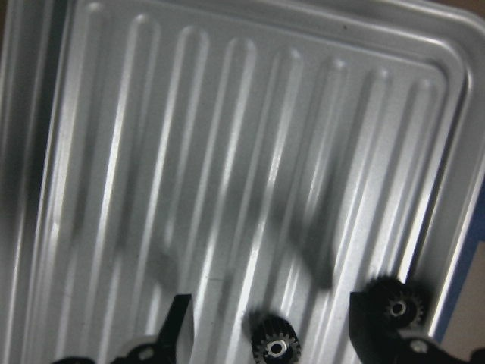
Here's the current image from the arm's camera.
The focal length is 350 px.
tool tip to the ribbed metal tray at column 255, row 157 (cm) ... 7
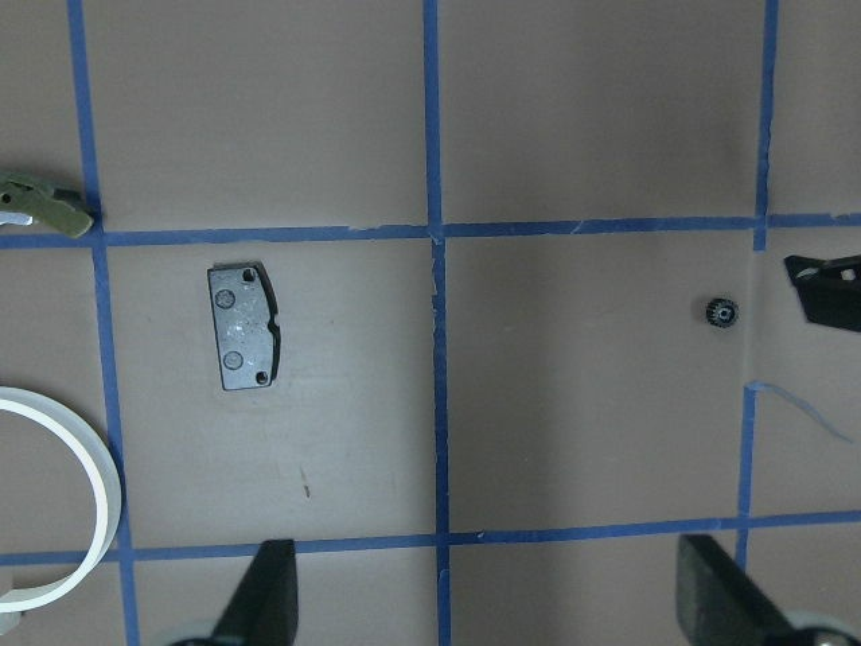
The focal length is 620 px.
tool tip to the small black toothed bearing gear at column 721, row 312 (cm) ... 38
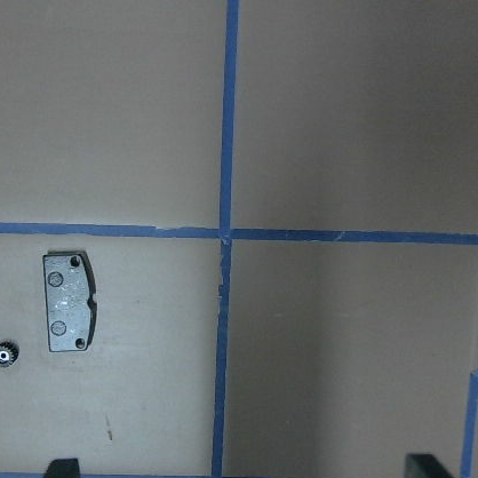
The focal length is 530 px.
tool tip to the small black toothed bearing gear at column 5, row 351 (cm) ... 37
